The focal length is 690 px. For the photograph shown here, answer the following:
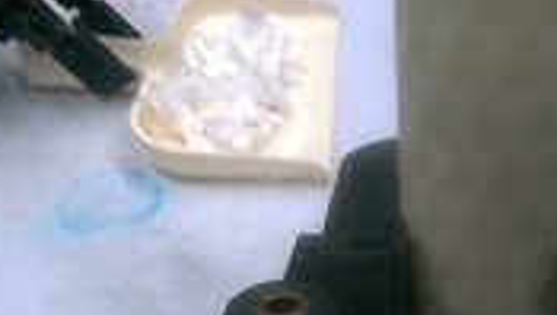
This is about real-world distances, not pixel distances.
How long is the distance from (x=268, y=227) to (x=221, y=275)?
0.115 feet

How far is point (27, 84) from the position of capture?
446mm

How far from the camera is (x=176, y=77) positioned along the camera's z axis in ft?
1.39

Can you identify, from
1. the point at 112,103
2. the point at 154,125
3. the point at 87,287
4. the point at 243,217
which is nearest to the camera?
the point at 87,287

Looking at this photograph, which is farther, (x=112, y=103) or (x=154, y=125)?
(x=112, y=103)

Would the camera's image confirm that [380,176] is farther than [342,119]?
No

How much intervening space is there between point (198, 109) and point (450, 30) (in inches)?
13.22

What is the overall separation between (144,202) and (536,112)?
0.31 metres

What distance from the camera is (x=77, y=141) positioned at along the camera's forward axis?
40.0 centimetres

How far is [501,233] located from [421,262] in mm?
13

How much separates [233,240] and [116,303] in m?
0.06

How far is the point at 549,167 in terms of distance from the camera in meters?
0.07

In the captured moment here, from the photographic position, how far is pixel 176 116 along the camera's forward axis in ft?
1.30

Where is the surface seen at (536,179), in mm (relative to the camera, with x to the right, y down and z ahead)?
(28, 2, 71)

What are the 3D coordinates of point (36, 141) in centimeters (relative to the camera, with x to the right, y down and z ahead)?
(-12.5, -0.8, 40.2)

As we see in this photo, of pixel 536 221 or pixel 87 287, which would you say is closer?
pixel 536 221

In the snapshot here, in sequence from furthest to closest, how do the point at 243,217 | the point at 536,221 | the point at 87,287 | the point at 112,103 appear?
1. the point at 112,103
2. the point at 243,217
3. the point at 87,287
4. the point at 536,221

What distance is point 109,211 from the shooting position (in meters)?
0.35

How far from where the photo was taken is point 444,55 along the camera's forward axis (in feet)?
0.22

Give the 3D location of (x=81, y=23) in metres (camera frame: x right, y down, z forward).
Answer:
(-0.110, -0.077, 0.432)

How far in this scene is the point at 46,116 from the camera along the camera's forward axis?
0.42 meters

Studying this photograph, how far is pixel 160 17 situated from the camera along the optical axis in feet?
1.66
